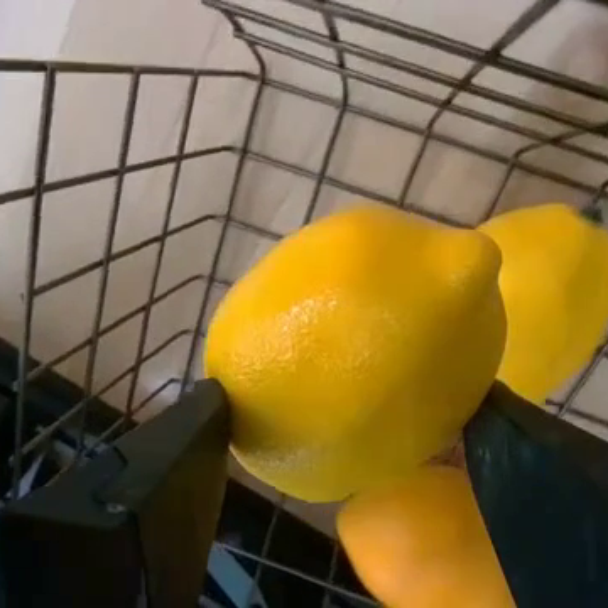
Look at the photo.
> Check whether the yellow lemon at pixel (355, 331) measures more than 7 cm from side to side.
Nope
